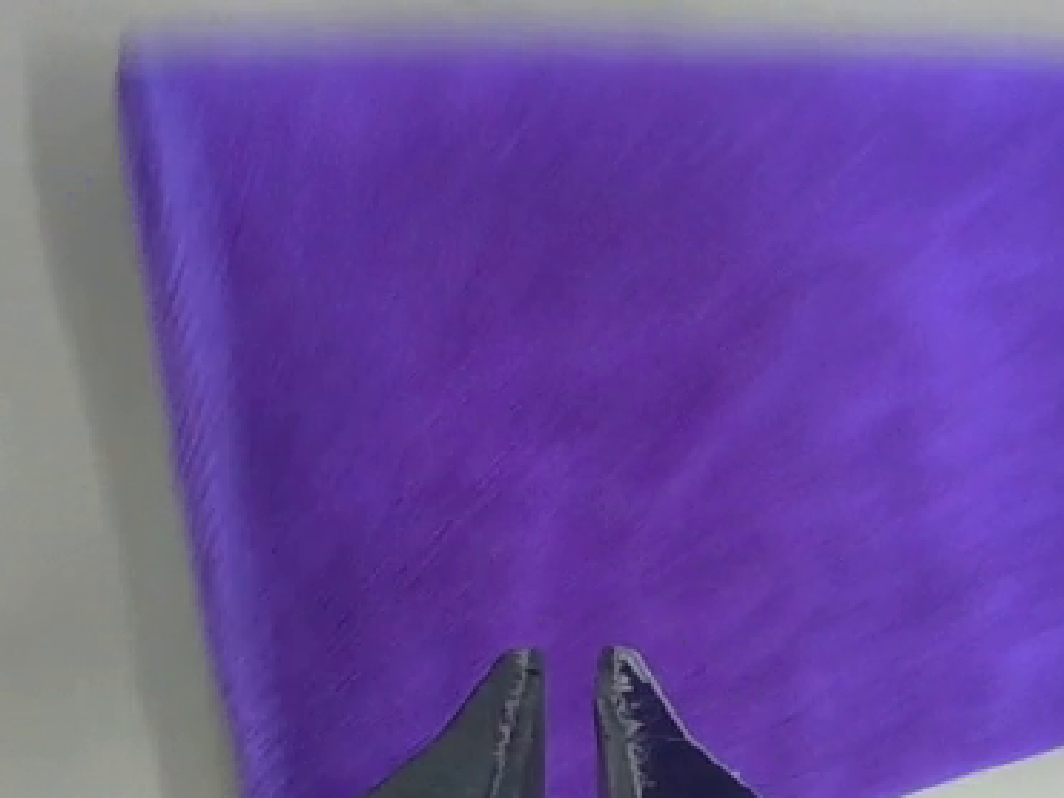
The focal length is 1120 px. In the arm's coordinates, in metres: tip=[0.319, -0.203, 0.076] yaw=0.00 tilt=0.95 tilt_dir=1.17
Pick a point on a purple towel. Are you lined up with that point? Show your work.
Purple towel: pixel (861, 386)
Where the gripper would land if it went straight down: (442, 643)
Error right in the picture ≈ 0.090 m
Error up in the picture ≈ 0.047 m
Picture right, in the arm's axes = (cos(yaw), sin(yaw)) = (cos(0.00), sin(0.00)) = (1.000, 0.000)
Picture up, in the arm's axes = (-sin(yaw), cos(yaw)) = (0.000, 1.000)
Move = error right · picture right + error up · picture up = 0.090 · (1.000, 0.000) + 0.047 · (0.000, 1.000) = (0.090, 0.047) m
Goal = tip + move = (0.319, -0.203) + (0.090, 0.047) = (0.409, -0.156) m
Length of the move = √(0.090² + 0.047²) = 0.102 m
Lined up (within 0.02 m)? 0.102 ≥ 0.02, so no
